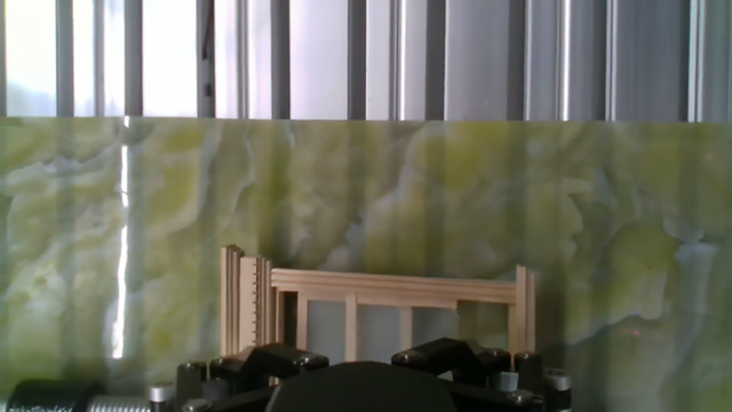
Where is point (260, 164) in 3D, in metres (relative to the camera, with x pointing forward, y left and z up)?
(0.267, 0.056, 0.019)

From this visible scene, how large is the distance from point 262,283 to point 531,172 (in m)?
0.14

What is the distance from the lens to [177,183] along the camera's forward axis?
10.71 inches

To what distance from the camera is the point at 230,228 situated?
27.0 centimetres

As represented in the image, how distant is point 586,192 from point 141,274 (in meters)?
0.23

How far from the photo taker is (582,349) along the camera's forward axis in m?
0.25

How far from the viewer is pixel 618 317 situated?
0.823 ft

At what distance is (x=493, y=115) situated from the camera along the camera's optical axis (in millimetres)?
256

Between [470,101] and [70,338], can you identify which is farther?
[70,338]

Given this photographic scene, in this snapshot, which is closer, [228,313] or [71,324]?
[228,313]

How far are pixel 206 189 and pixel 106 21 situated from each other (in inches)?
4.11

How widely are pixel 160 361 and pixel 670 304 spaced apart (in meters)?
0.26

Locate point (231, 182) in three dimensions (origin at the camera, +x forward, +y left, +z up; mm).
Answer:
(269, 72, 10)

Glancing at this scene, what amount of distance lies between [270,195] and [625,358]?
193mm

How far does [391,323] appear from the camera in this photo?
0.26 meters

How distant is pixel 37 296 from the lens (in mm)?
282

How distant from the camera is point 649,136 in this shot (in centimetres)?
24.7

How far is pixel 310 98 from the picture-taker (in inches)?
10.45

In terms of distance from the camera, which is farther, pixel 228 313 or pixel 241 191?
pixel 241 191

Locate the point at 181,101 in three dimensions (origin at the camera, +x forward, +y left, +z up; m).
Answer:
(0.273, 0.099, 0.053)

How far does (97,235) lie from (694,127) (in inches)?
12.01
